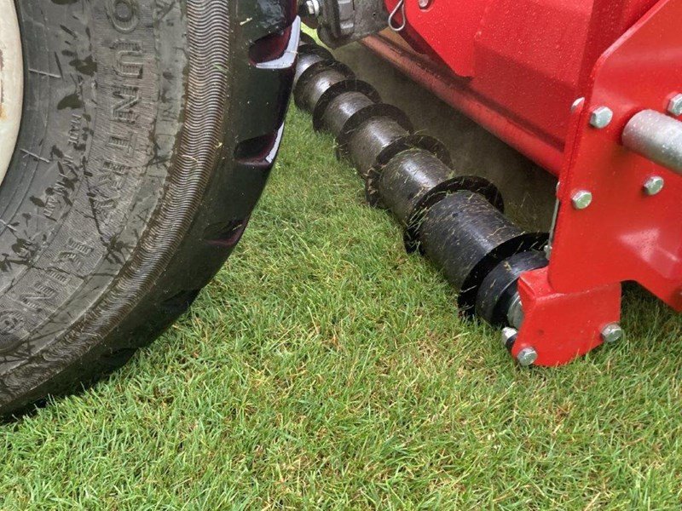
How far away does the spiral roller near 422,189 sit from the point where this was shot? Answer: 174.3 cm
